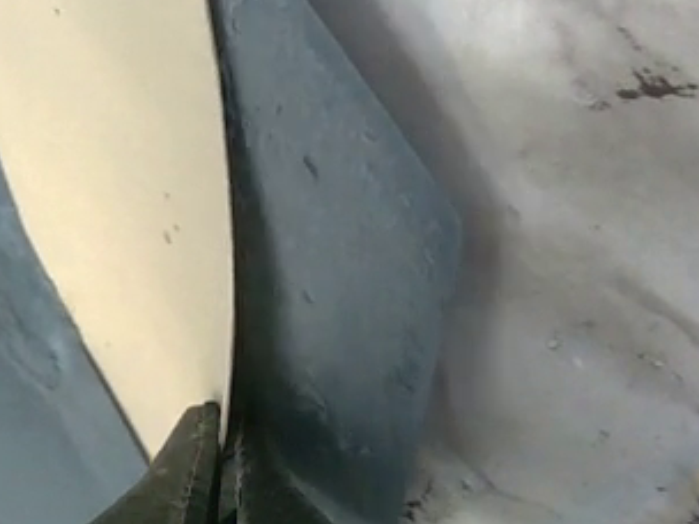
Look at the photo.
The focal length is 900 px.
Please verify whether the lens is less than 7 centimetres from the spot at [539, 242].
No.
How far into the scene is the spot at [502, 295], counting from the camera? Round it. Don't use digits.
Twelve centimetres.
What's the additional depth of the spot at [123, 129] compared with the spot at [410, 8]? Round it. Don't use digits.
Two centimetres.
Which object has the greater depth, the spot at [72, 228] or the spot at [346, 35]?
The spot at [72, 228].
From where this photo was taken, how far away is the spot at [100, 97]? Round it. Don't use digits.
Thirteen centimetres.
